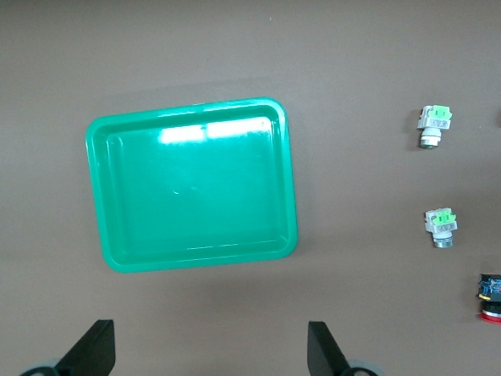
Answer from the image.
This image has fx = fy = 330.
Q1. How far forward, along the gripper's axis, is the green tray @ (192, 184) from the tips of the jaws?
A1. Around 410 mm to go.

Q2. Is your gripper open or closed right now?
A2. It's open.

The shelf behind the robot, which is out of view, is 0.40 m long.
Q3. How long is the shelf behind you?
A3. 0.40 m

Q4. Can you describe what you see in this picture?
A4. An empty green tray lies on a plain grey-brown surface, with a few small parts to its right and my two dark gripper fingers at the bottom edge.

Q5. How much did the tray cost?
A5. I can't tell the tray's price from a photo.

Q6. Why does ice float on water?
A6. Ice floats because water expands as it freezes, making ice less dense than liquid water.

